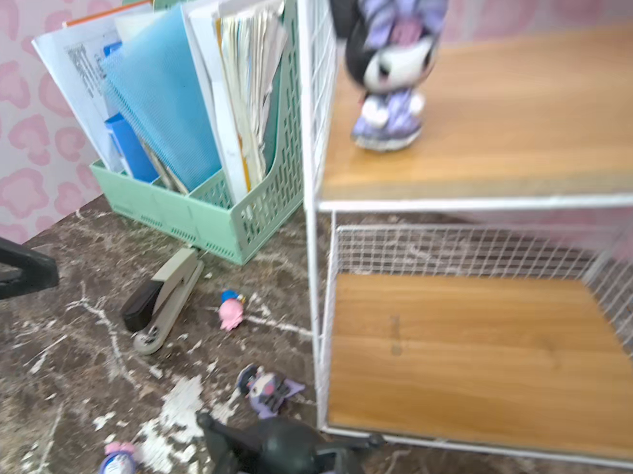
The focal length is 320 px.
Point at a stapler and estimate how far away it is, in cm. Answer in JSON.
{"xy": [151, 310], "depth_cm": 38.7}
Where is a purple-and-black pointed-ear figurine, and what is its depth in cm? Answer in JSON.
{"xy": [392, 41], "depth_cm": 12.1}
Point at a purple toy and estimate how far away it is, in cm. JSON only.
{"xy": [266, 388], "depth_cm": 31.9}
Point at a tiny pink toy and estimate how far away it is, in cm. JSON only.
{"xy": [231, 300], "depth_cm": 40.9}
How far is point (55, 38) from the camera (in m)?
0.45
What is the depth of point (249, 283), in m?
0.46
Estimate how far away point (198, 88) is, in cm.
46.0
